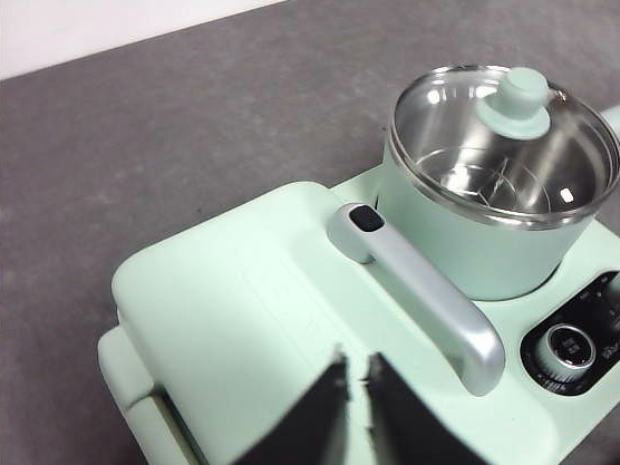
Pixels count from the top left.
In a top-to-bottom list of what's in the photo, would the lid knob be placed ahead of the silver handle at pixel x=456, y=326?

yes

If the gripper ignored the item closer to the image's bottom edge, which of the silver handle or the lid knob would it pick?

the lid knob

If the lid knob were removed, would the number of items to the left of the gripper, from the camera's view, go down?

no

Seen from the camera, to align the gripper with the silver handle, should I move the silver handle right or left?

left

